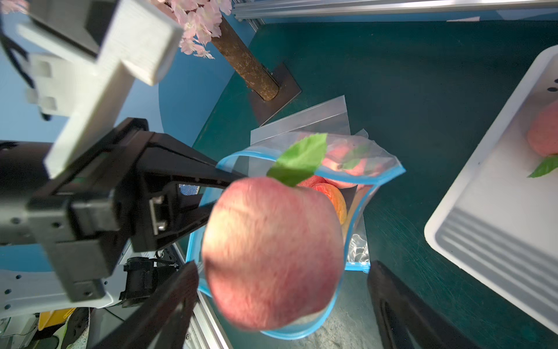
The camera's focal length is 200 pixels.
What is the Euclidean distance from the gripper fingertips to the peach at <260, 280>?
0.013 m
